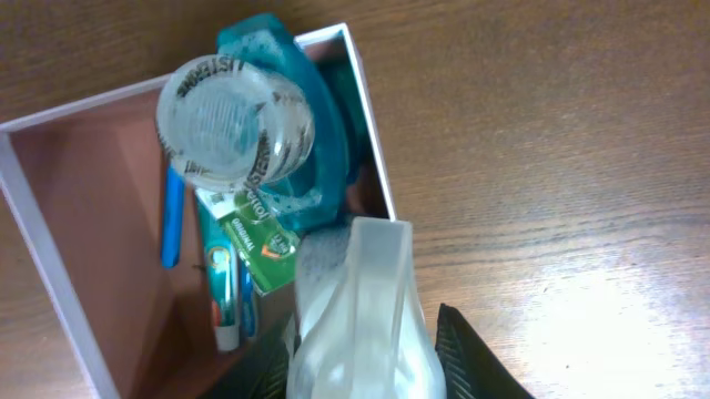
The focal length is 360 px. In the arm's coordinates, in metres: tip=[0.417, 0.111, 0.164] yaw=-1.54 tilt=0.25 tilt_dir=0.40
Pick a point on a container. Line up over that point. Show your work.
Container: pixel (82, 162)
Where the gripper would land: (374, 204)
Error right in the image ≈ -0.188 m
Error up in the image ≈ 0.030 m
Image right, in the arm's axes = (cos(yaw), sin(yaw)) = (cos(-1.54), sin(-1.54)) = (0.031, -1.000)
Image up, in the arm's axes = (-sin(yaw), cos(yaw)) = (1.000, 0.031)
Move = error right × image right + error up × image up = -0.188 × (0.031, -1.000) + 0.030 × (1.000, 0.031) = (0.024, 0.189) m
New position = tip + move = (0.417, 0.111) + (0.024, 0.189) = (0.441, 0.300) m
Distance to move = √(0.024² + 0.189²) = 0.191 m
Already lined up (within 0.02 m)? 0.191 ≥ 0.02, so no
